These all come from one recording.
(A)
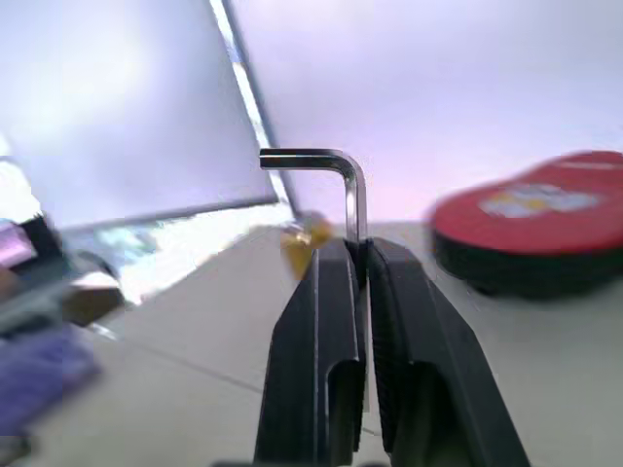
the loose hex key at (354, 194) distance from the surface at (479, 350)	0.048 m
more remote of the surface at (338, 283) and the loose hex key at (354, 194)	The loose hex key at (354, 194)
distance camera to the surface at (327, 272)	0.078 m
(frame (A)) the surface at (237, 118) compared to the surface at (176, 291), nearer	The surface at (176, 291)
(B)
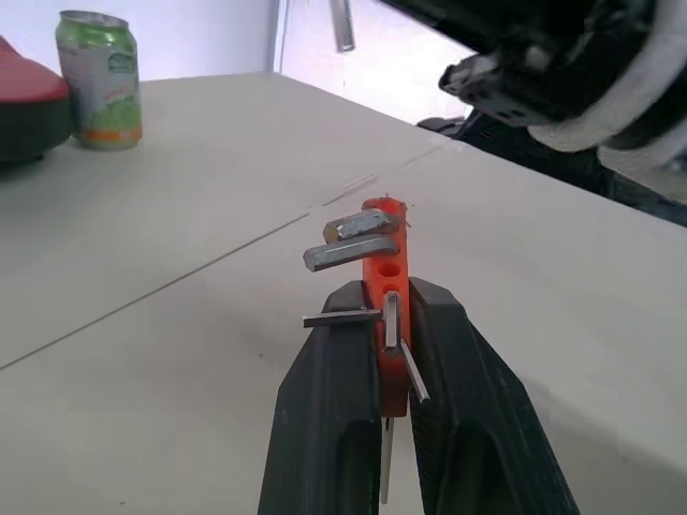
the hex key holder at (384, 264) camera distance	0.090 m
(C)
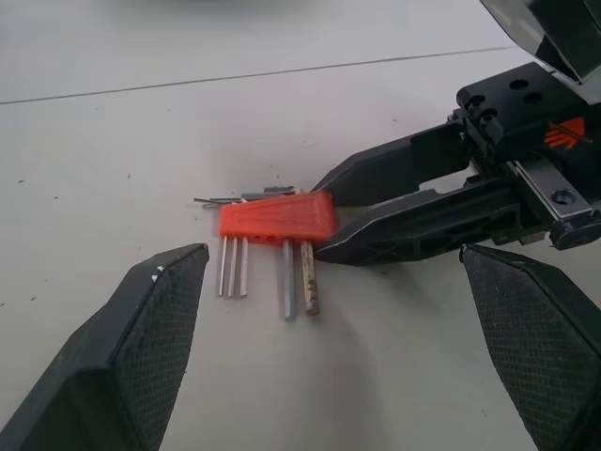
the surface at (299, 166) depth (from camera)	0.195 m
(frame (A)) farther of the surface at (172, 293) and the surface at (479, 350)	The surface at (172, 293)
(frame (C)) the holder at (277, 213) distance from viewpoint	0.162 m
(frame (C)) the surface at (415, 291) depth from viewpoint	0.142 m
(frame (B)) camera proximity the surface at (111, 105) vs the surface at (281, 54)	The surface at (111, 105)
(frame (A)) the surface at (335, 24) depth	0.716 m
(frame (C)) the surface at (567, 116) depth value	0.119 m
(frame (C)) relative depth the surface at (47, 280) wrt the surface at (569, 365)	0.069 m
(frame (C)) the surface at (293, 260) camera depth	0.152 m
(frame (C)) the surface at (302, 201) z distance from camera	0.165 m
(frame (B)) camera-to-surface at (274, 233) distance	0.342 m
